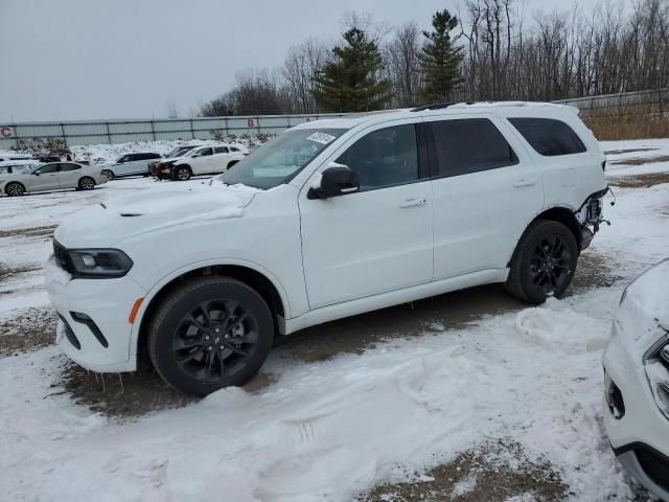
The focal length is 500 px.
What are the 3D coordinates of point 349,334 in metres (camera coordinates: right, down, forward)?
(0.13, 0.73, 4.39)

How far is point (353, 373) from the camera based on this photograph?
3568 millimetres

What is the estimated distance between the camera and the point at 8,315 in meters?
5.38

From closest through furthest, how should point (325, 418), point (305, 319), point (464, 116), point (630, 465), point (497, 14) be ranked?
point (630, 465), point (325, 418), point (305, 319), point (464, 116), point (497, 14)

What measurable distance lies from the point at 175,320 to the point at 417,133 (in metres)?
2.45

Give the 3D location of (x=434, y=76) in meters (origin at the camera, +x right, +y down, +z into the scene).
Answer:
(10.96, -19.11, 54.75)

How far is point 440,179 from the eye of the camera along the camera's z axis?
13.6ft

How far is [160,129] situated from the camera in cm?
4347

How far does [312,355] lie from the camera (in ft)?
13.3

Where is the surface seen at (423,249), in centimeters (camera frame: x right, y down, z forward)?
(73, -1, 405)

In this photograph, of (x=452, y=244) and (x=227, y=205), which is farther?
(x=452, y=244)

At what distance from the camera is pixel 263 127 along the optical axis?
46.4m

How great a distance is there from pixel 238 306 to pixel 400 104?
65.2m

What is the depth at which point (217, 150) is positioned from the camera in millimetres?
27141

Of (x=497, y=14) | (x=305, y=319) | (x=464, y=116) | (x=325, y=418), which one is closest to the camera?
(x=325, y=418)

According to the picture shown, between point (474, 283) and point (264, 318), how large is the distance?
6.58 feet

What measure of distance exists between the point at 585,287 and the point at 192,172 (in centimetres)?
2352

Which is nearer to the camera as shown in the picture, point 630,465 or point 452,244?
point 630,465

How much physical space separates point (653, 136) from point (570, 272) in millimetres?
25316

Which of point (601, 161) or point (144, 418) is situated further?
point (601, 161)

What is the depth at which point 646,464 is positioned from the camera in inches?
79.8

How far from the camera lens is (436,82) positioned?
180 ft

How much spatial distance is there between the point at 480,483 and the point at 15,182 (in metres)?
25.9
